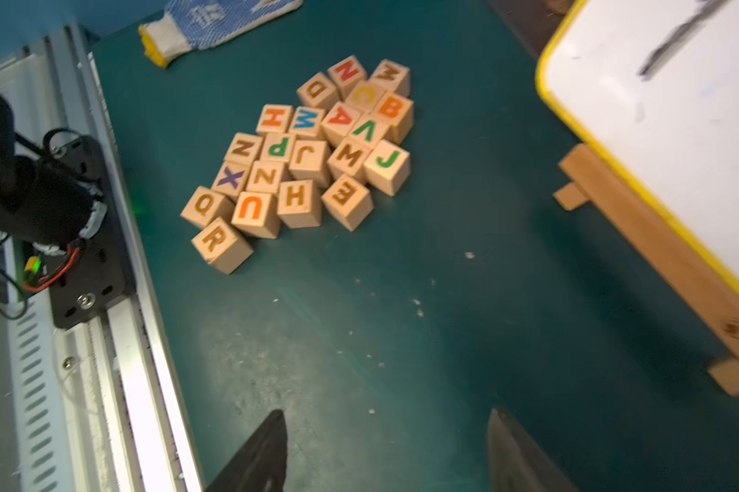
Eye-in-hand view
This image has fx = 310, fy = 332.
the whiteboard at pixel (685, 130) distance along gripper axis - 6 inches
the whiteboard at pixel (685, 130) side-to-side offset from the fingertips - 7 inches right
gripper lateral delta to the wooden stand at pixel (725, 320) - 8 inches right
the wooden stand at pixel (725, 320) distance along gripper axis - 4 inches
